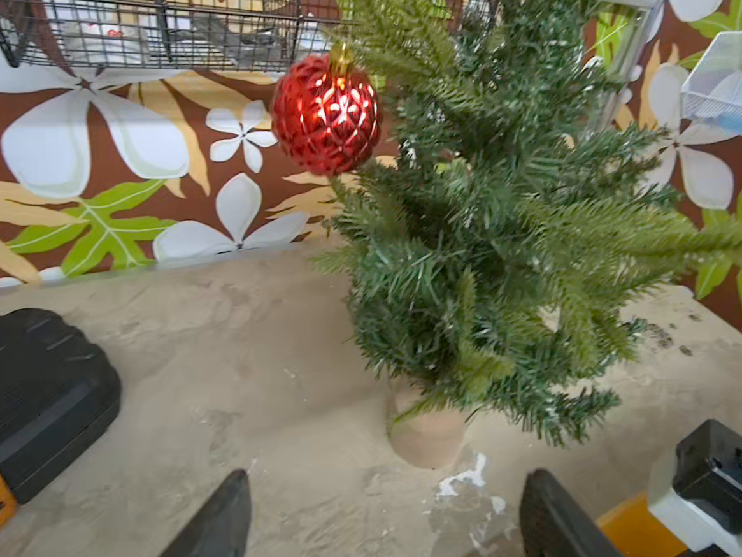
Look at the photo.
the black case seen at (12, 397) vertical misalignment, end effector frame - 15.9 centimeters down
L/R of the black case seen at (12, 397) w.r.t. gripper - left
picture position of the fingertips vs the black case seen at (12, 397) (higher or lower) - lower
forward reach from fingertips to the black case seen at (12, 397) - 19.1 centimeters
